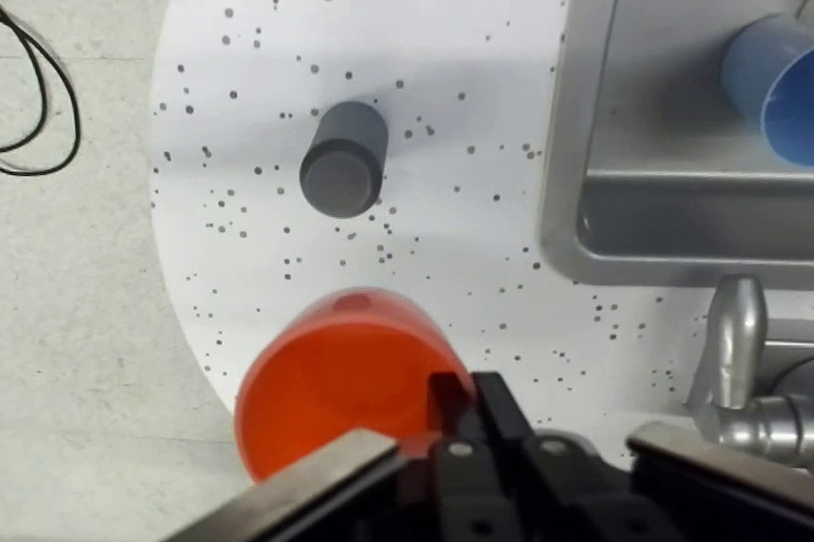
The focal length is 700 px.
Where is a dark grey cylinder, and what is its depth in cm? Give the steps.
Pixel: (346, 155)
Opposite edges: (306, 153), (383, 165)
Size in the image = √((383 - 306)² + (165 - 153)²) = 78 px
True size ≈ 2.5 cm
Depth = focal length × true size / size in the image = 700 × 2.5 / 78 = 22.4 cm
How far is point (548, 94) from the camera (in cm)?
26.0
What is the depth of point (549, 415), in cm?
34.3
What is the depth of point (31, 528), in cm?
132.3
